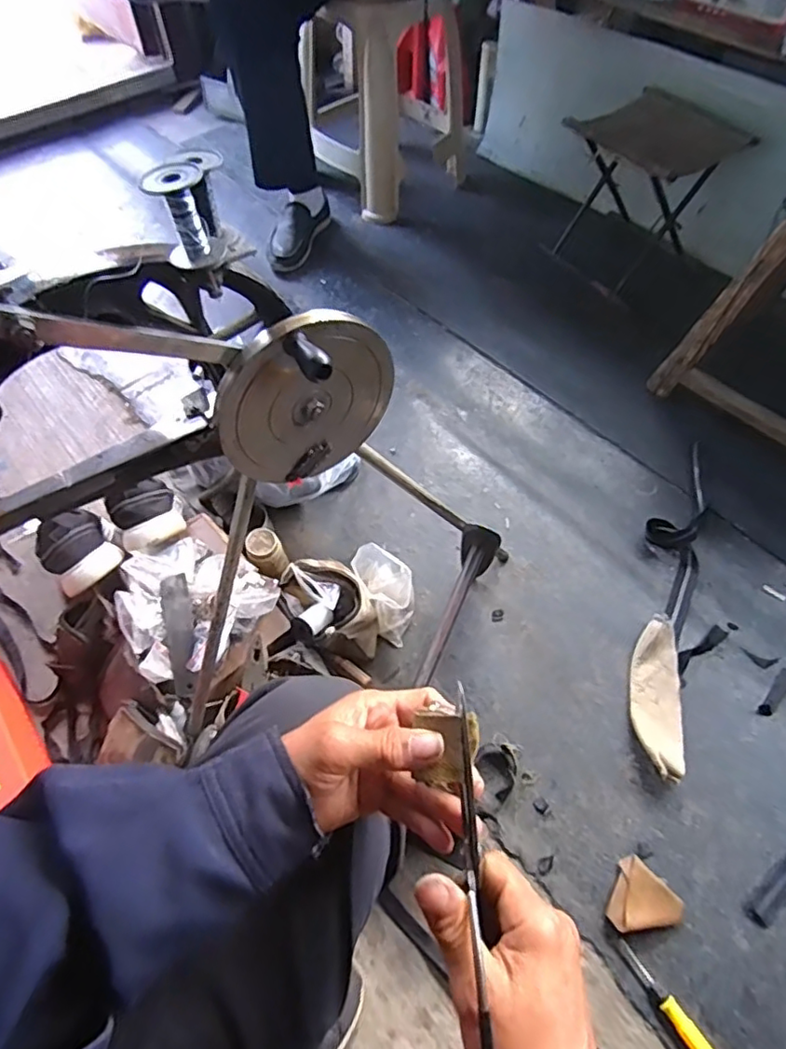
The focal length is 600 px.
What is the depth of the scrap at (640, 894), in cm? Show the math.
Edge pixels: (633, 854), (633, 933)
Actual span ~ 9.0 cm
Span in pixels = 933 - 854 = 79 px
Depth = focal length * actual span / span in pixels = 600 * 9.0 / 79 = 68.4 cm
